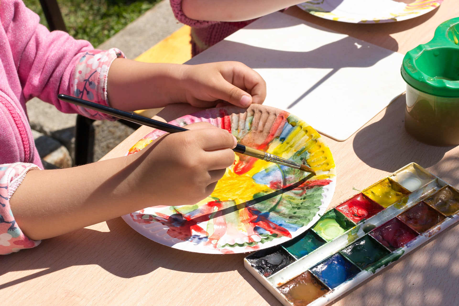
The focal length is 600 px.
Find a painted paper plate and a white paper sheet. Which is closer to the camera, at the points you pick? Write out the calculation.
Painted paper plate: at (247, 187), depth ≈ 43.3 cm
White paper sheet: at (315, 71), depth ≈ 51.5 cm
Depths: 43.3 < 51.5
Closer to the camera: painted paper plate
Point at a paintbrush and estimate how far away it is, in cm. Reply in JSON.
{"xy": [178, 129], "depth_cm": 39.9}
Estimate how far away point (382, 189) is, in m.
0.410
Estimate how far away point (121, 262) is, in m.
0.389
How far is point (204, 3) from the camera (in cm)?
56.1
